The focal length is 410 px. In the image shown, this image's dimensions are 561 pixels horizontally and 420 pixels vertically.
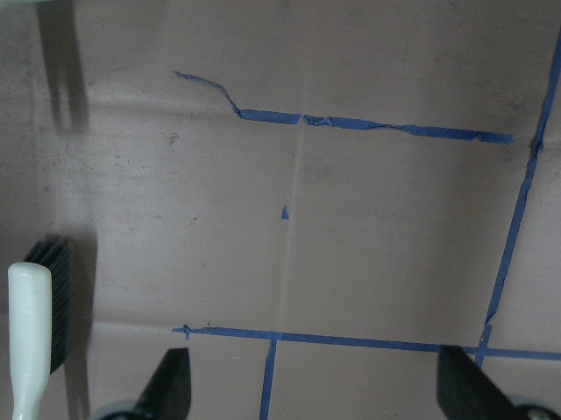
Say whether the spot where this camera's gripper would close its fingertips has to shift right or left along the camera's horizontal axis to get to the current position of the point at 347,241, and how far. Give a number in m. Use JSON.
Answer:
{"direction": "right", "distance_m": 0.056}

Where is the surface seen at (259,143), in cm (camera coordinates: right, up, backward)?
(-2.3, 6.6, -39.9)

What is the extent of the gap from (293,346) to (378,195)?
0.195 meters

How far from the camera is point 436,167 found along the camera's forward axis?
40.7 centimetres

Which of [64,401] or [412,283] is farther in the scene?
[64,401]

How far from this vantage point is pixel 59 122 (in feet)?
1.289

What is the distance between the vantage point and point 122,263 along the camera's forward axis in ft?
1.420

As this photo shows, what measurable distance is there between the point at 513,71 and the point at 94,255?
1.493ft

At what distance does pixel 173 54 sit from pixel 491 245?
0.372m

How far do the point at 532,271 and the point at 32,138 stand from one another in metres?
0.532

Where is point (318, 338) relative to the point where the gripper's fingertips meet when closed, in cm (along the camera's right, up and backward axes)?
(2.9, -8.6, -29.6)

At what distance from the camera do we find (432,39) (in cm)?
37.2

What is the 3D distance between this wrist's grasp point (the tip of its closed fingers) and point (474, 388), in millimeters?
61

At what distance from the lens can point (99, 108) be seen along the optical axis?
0.390 m

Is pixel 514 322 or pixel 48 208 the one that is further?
pixel 514 322

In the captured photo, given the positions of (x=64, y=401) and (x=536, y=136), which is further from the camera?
(x=64, y=401)

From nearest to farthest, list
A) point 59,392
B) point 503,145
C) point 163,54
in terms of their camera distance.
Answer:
point 163,54 < point 503,145 < point 59,392

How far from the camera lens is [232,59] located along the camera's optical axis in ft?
1.243

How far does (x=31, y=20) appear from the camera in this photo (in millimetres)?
368

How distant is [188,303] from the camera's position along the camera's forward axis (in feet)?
1.459

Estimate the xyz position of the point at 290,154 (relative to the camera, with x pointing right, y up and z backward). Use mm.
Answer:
(8, 55, -402)

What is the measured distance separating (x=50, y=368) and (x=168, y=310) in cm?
13.1

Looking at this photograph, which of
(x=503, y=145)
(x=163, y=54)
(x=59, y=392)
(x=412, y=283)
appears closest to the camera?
(x=163, y=54)

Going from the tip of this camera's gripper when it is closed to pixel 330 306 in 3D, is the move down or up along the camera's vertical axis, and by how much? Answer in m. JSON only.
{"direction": "down", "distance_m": 0.048}

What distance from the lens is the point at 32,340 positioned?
15.48 inches

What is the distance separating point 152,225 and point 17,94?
6.94 inches

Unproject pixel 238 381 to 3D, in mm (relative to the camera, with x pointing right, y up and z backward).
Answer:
(-50, -199, -471)
